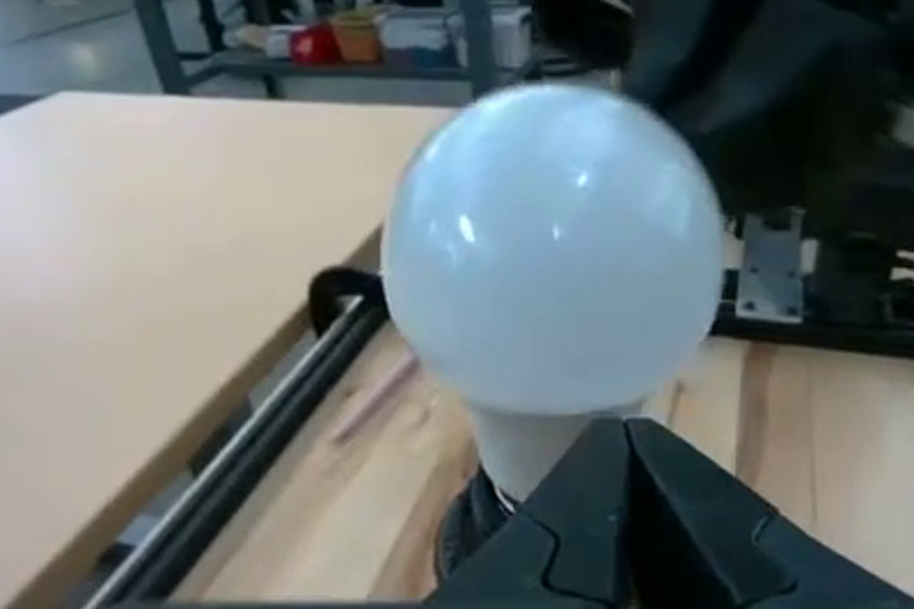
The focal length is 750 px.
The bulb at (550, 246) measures 0.061 meters across.
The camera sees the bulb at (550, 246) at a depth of 0.117 meters.
